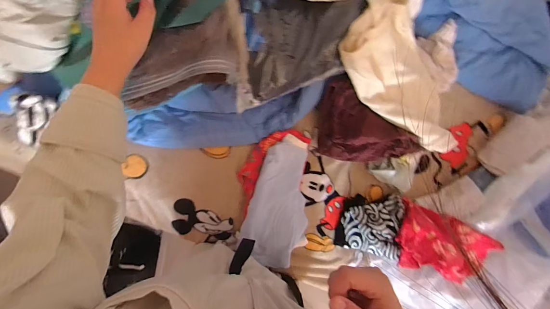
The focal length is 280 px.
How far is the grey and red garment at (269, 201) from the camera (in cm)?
69.3
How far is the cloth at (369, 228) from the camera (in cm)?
72.0
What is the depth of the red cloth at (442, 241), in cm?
71.1
